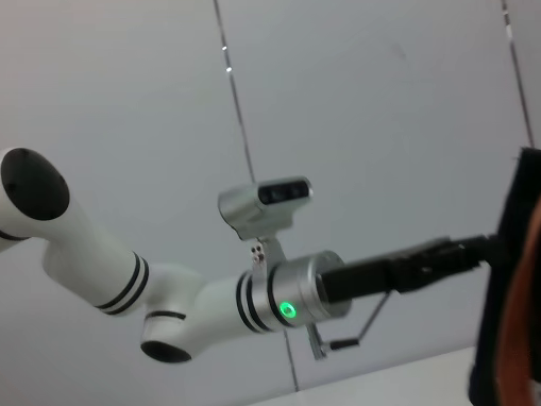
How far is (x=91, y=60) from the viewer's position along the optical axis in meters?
0.863

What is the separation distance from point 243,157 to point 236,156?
0.010m

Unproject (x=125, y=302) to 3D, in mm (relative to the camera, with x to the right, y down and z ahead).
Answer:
(-130, 89, 580)

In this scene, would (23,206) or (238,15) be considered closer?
(23,206)

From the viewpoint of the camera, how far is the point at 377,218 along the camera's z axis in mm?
912

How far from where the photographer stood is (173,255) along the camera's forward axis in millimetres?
893

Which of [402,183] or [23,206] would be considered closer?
[23,206]

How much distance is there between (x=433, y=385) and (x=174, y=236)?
0.396 metres

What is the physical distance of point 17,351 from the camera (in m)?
0.877

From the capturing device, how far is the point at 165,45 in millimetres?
871

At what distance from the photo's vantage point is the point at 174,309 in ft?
1.907

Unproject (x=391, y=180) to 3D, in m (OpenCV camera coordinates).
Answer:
(0.171, -0.032, 0.910)

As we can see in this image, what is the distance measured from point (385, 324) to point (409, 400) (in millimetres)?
131

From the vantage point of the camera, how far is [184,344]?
22.81 inches

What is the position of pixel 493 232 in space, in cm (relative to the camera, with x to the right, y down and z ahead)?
(31.9, 4.2, 92.8)

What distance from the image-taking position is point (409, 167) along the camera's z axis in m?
0.911

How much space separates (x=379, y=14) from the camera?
89.1 cm

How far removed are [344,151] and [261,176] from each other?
0.122 meters

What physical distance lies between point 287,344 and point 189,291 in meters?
0.363

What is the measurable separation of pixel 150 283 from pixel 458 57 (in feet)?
1.846
